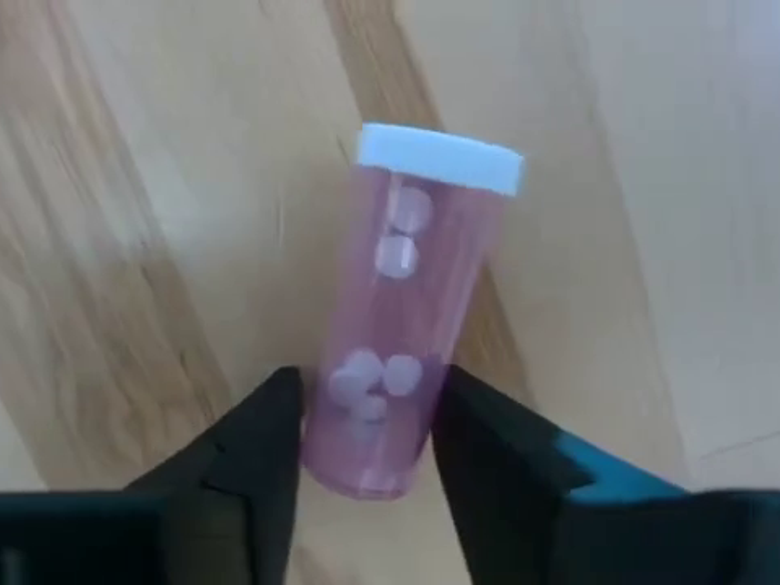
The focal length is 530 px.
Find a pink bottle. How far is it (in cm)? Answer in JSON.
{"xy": [434, 179], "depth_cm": 7.8}
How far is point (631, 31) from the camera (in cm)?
9.1
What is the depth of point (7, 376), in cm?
10.5
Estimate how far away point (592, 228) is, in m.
0.098
